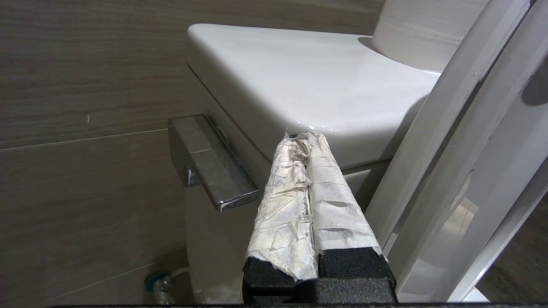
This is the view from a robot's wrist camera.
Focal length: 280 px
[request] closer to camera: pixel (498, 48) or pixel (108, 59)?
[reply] pixel (498, 48)
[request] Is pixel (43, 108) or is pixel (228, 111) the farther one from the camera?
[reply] pixel (43, 108)
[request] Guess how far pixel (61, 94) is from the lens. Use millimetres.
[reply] 301 millimeters
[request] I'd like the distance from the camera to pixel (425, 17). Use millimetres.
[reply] 250 millimeters
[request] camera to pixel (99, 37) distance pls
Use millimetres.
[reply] 291 millimeters
